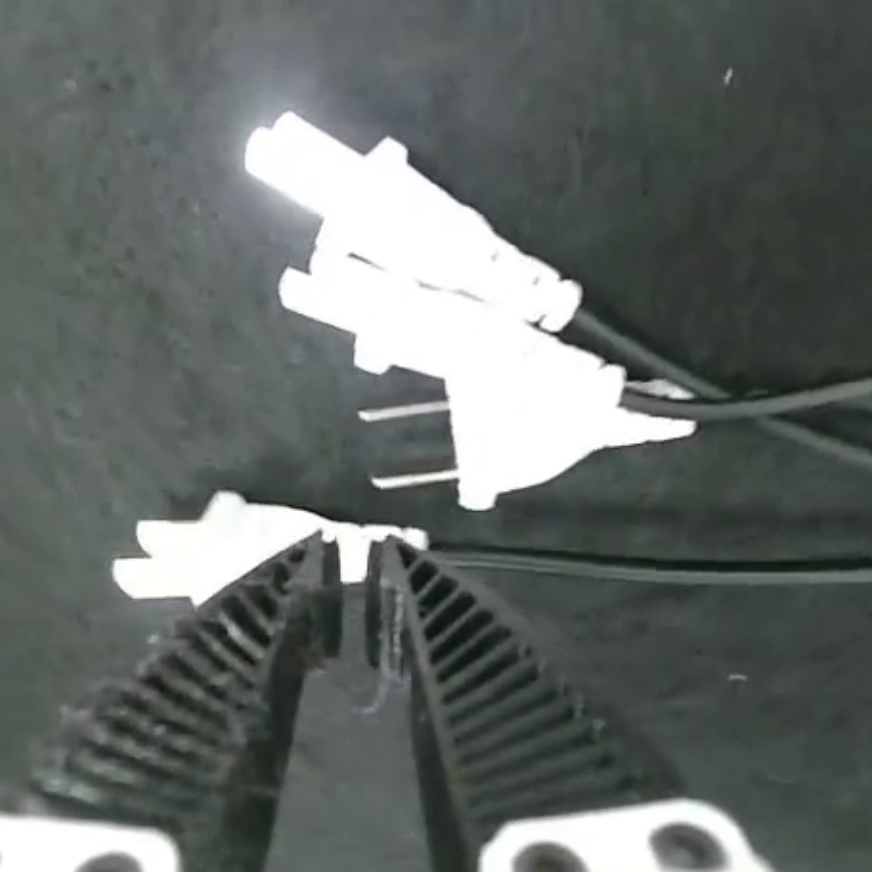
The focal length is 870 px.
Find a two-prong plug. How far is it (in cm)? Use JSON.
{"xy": [536, 431], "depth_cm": 14.4}
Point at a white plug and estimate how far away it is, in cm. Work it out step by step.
Pixel: (211, 545)
Edge pixels: (113, 561), (378, 524)
Apparent span = sqrt((378 - 113)^2 + (561 - 524)^2) = 268 px
True span ≈ 5.5 cm
Distance = focal length * true span / apparent span = 870 * 5.5 / 268 = 17.9 cm
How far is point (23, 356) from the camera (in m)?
0.161
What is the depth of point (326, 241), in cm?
14.0
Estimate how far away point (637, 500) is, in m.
0.152
